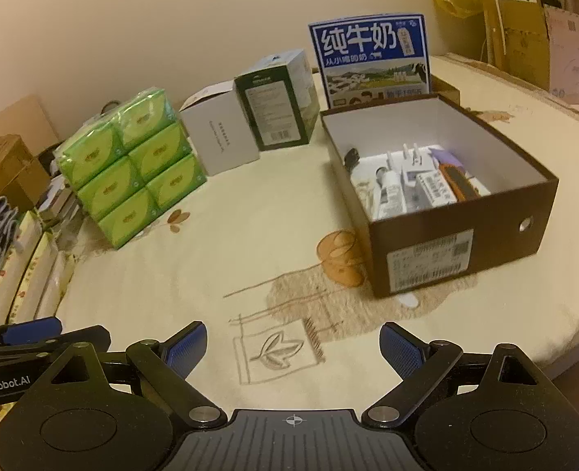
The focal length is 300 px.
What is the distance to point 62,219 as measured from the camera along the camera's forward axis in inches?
26.12

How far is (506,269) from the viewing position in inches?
12.31

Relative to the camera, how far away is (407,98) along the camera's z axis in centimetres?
50.9

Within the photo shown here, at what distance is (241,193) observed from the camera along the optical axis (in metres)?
0.608

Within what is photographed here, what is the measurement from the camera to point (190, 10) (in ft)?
3.198

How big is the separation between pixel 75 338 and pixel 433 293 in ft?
1.151

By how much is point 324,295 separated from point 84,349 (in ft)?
1.041

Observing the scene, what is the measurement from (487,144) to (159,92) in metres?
0.615

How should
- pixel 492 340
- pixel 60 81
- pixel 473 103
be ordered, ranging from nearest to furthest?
pixel 492 340
pixel 473 103
pixel 60 81

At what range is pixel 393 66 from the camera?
1.678ft

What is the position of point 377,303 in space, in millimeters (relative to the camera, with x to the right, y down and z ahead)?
(101, 78, 338)

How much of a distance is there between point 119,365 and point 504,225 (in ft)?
1.168

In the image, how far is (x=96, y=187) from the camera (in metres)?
0.518

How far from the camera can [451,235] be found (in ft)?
0.926

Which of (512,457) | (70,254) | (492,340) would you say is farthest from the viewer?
(70,254)

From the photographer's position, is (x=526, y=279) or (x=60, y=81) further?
(x=60, y=81)

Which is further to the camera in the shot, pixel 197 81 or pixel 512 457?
pixel 197 81

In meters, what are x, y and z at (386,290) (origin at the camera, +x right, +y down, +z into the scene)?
(0.111, 0.062, 0.332)

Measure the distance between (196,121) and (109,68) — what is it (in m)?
0.895

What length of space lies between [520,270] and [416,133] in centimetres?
35.4

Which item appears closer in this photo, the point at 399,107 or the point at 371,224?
the point at 371,224

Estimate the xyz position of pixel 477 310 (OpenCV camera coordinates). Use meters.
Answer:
(0.213, 0.081, 0.290)

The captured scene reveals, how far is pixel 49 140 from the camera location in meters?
1.102
